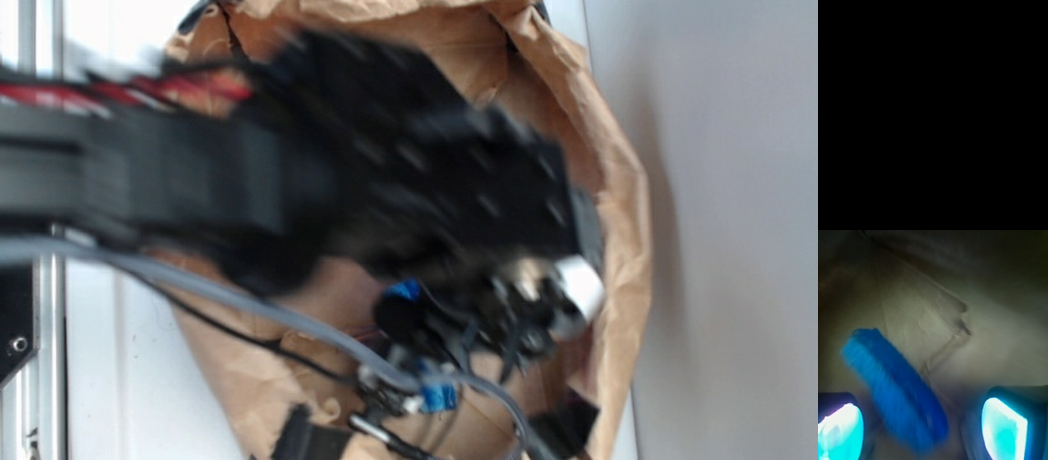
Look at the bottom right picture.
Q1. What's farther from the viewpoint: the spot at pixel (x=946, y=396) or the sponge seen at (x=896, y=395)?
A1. the spot at pixel (x=946, y=396)

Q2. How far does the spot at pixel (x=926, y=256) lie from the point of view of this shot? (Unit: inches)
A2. 4.1 in

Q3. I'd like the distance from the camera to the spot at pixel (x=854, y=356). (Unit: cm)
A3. 7.7 cm

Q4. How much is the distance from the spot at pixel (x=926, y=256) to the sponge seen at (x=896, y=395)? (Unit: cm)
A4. 8.9 cm

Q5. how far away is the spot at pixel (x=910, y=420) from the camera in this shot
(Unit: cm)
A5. 7.1 cm

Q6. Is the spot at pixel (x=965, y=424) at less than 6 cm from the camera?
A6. no

